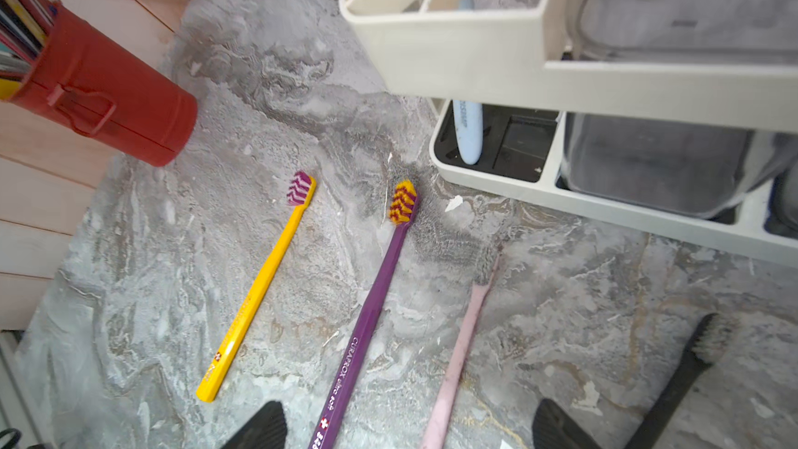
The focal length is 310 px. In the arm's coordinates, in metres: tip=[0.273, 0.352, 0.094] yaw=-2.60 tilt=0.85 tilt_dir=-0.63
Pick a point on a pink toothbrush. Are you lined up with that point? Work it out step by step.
Pink toothbrush: pixel (458, 348)
Going straight down, the gripper lands at: (474, 389)
Gap right in the image ≈ -0.006 m
Gap up in the image ≈ 0.020 m
Image right, in the arm's axes = (cos(yaw), sin(yaw)) = (cos(-2.60), sin(-2.60)) = (-0.857, -0.516)
Image up, in the arm's axes = (-sin(yaw), cos(yaw)) = (0.516, -0.857)
Move = gap right * image right + gap up * image up = -0.006 * (-0.857, -0.516) + 0.020 * (0.516, -0.857) = (0.015, -0.014) m
Goal = tip + move = (0.273, 0.352) + (0.015, -0.014) = (0.288, 0.338) m
Distance to move = sqrt(0.015^2 + (-0.014)^2) = 0.021 m
Lined up (within 0.02 m)? 0.021 >= 0.02, so no
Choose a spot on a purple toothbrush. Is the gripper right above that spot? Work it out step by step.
Purple toothbrush: pixel (365, 325)
Going straight down, the gripper lands at: (474, 389)
Gap right in the image ≈ -0.066 m
Gap up in the image ≈ 0.032 m
Image right, in the arm's axes = (cos(yaw), sin(yaw)) = (cos(-2.60), sin(-2.60)) = (-0.857, -0.516)
Image up, in the arm's axes = (-sin(yaw), cos(yaw)) = (0.516, -0.857)
Move = gap right * image right + gap up * image up = -0.066 * (-0.857, -0.516) + 0.032 * (0.516, -0.857) = (0.073, 0.007) m
Goal = tip + move = (0.273, 0.352) + (0.073, 0.007) = (0.346, 0.359) m
Distance to move = sqrt(0.073^2 + 0.007^2) = 0.073 m
Lined up (within 0.02 m)? 0.073 >= 0.02, so no
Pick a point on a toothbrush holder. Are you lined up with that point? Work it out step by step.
Toothbrush holder: pixel (465, 43)
Going straight down, the gripper lands at: (474, 389)
Gap right in the image ≈ 0.027 m (as if seen from straight overhead; perspective puts the point's pixel left of the landing spot)
Gap up in the image ≈ 0.101 m
Image right, in the arm's axes = (cos(yaw), sin(yaw)) = (cos(-2.60), sin(-2.60)) = (-0.857, -0.516)
Image up, in the arm's axes = (-sin(yaw), cos(yaw)) = (0.516, -0.857)
Move = gap right * image right + gap up * image up = 0.027 * (-0.857, -0.516) + 0.101 * (0.516, -0.857) = (0.029, -0.100) m
Goal = tip + move = (0.273, 0.352) + (0.029, -0.100) = (0.302, 0.252) m
Distance to move = sqrt(0.029^2 + (-0.100)^2) = 0.104 m
Lined up (within 0.02 m)? 0.104 >= 0.02, so no
